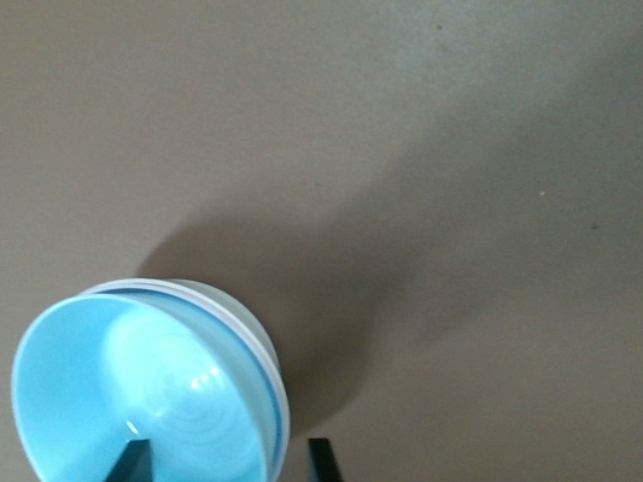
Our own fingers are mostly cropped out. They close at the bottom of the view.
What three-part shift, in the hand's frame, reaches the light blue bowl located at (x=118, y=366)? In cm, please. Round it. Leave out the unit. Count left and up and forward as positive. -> 6, 2, 6
